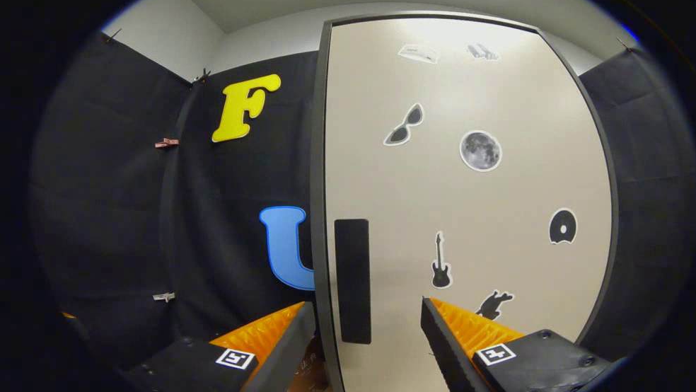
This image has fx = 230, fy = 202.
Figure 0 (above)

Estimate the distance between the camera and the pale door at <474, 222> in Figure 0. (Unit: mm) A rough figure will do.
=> About 198 mm from the camera.
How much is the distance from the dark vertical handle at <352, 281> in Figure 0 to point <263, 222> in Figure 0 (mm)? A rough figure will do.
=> Just about 602 mm.
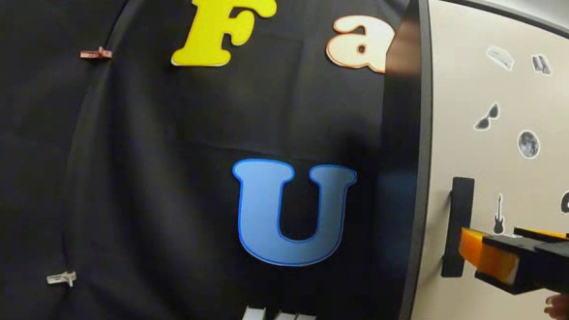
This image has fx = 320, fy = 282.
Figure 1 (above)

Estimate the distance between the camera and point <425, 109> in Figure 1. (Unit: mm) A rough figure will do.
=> Roughly 389 mm.
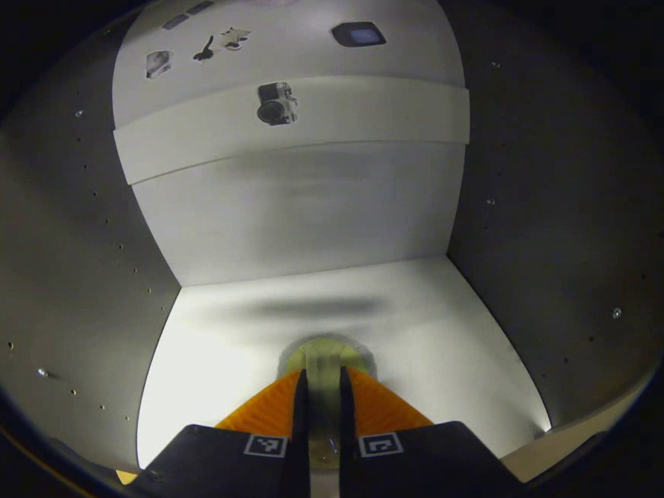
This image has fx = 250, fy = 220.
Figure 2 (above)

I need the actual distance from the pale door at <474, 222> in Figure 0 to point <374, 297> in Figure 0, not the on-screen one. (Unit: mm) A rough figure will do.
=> I'd say 135 mm.
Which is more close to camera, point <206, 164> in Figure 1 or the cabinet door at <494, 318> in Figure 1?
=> The cabinet door at <494, 318> in Figure 1 is the nearer one.
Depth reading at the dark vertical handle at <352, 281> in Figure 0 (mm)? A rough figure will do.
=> The depth is 219 mm.
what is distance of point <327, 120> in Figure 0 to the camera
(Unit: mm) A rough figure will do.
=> Maybe 254 mm.
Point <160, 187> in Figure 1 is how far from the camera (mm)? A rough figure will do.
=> Somewhere near 760 mm.
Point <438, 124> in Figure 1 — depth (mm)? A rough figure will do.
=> About 382 mm from the camera.
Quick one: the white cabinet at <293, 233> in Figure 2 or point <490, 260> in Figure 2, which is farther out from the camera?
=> That's the white cabinet at <293, 233> in Figure 2.
